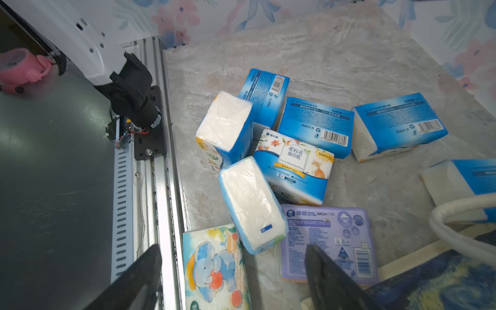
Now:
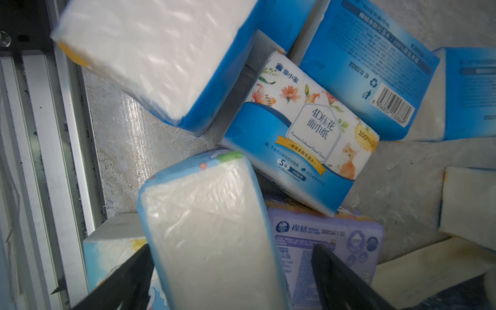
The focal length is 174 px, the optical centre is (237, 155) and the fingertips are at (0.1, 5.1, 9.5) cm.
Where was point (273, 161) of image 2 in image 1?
[275, 175]
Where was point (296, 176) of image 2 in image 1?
[290, 181]
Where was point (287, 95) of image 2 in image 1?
[274, 144]
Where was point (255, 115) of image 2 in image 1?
[261, 155]
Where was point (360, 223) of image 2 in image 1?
[345, 208]
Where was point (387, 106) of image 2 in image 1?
[331, 138]
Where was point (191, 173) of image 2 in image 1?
[235, 164]
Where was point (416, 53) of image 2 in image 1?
[336, 113]
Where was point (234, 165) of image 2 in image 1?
[250, 159]
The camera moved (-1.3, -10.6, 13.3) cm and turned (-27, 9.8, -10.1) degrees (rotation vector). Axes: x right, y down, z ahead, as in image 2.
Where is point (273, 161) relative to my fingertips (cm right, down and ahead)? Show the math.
Same point in image 1: (275, 175)
Lens distortion: small
With the camera's turn undone = (275, 175) rotated by (27, -9.8, 10.1) degrees = (249, 95)
Disparity in y = 95 - 161 = -66 px
Pixels from centre = 95 - 155 = -60 px
Depth = (focal length · move down - pixels from centre · move ahead) / disparity = (174 · (-10.6) - (-60) · 13.3) / (-66) = (-1844.4 - (-798)) / (-66) = -1046.4 / (-66) = 15.9 cm
Right of the camera = (x - centre x) · depth / focal length = (273 - 237) · 15.9 / 174 = 3.3 cm
Down from the camera = (y - centre y) · depth / focal length = (161 - 155) · 15.9 / 174 = 0.5 cm
Offset = (right, down, depth) - fingertips = (3.3, 0.5, 15.9) - (0.1, 5.1, 9.5) = (3.2, -4.6, 6.4) cm
Is that point where the fingertips would close? no
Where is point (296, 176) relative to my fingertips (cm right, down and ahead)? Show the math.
Same point in image 1: (290, 181)
Lens distortion: small
With the camera's turn undone = (290, 181) rotated by (27, -9.8, 10.1) degrees = (262, 104)
Disparity in y = 104 - 176 = -72 px
Pixels from centre = 104 - 155 = -51 px
Depth = (focal length · move down - pixels from centre · move ahead) / disparity = (174 · (-10.6) - (-51) · 13.3) / (-72) = (-1844.4 - (-678.3)) / (-72) = -1166.1 / (-72) = 16.2 cm
Right of the camera = (x - centre x) · depth / focal length = (296 - 237) · 16.2 / 174 = 5.5 cm
Down from the camera = (y - centre y) · depth / focal length = (176 - 155) · 16.2 / 174 = 2.0 cm
Offset = (right, down, depth) - fingertips = (5.5, 2.0, 16.2) - (0.1, 5.1, 9.5) = (5.4, -3.1, 6.7) cm
Is that point where the fingertips would close? no
